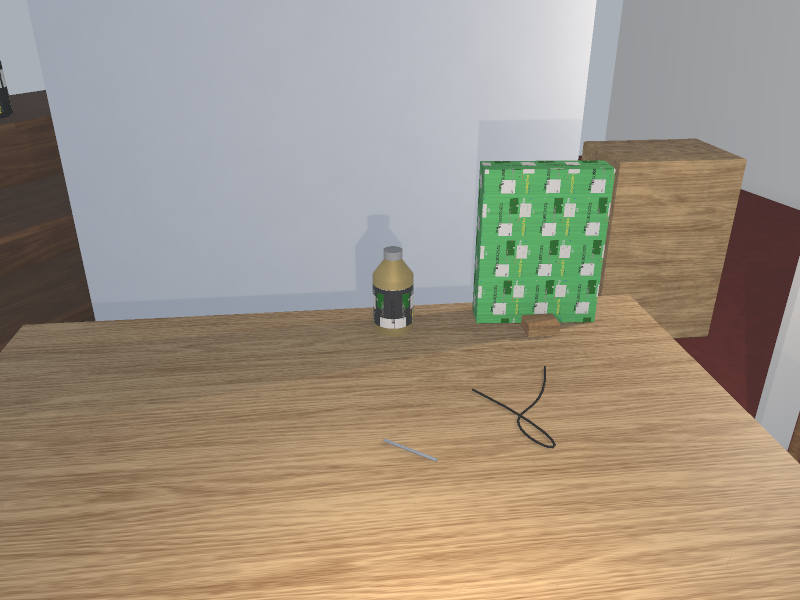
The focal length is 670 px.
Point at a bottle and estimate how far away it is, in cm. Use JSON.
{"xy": [393, 295], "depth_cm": 104.5}
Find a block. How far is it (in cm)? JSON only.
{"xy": [540, 325], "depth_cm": 106.9}
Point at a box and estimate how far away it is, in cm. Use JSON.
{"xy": [540, 239], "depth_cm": 105.7}
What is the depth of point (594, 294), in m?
1.10
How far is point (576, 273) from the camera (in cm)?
108.4
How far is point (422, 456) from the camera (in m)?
0.81
